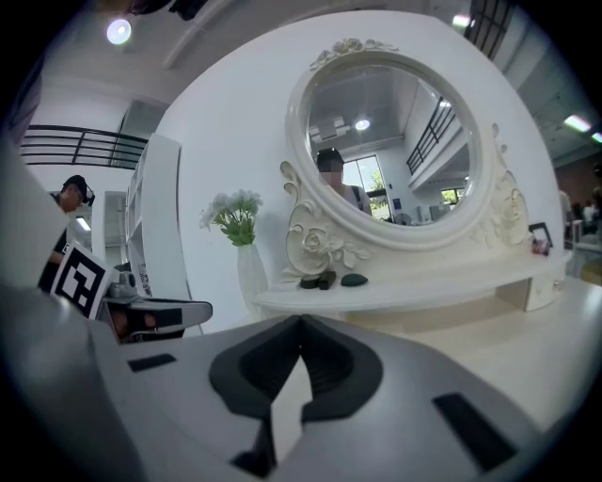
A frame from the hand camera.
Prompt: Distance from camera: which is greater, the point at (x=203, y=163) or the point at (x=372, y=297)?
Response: the point at (x=203, y=163)

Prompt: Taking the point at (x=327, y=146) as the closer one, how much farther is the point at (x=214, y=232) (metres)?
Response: 0.250 meters

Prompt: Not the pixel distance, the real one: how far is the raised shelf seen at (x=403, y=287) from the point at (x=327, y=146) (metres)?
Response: 0.376 meters

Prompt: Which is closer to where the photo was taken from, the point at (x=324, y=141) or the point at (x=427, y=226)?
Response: the point at (x=427, y=226)

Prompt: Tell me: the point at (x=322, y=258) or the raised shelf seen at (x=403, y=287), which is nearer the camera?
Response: the raised shelf seen at (x=403, y=287)

